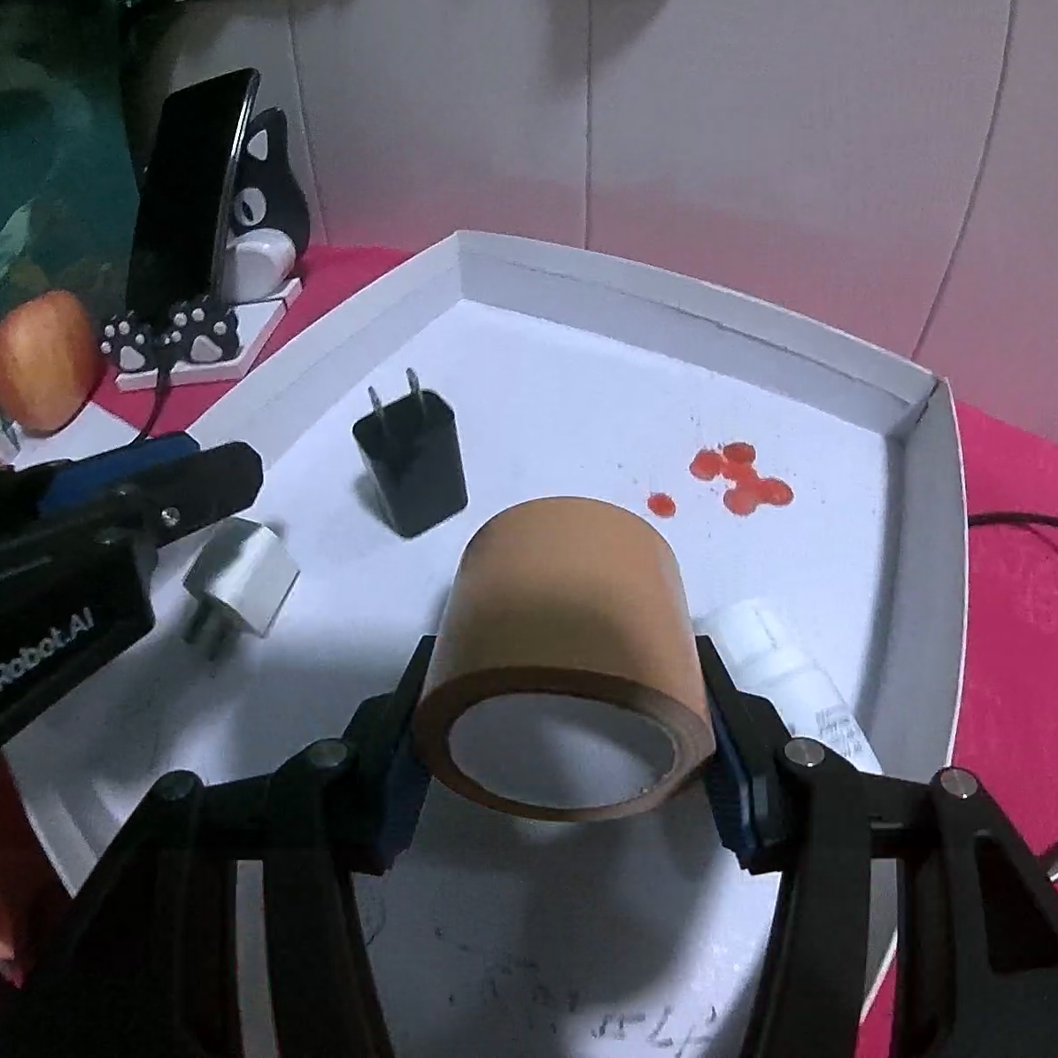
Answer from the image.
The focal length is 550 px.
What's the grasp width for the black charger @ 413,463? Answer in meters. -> 0.029 m
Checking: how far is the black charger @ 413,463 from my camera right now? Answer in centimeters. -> 16.0 cm
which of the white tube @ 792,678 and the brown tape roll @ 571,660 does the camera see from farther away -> The white tube
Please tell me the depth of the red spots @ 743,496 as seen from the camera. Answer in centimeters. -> 19.7 cm
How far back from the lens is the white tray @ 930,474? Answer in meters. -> 0.177 m
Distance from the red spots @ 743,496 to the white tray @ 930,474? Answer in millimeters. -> 77 mm
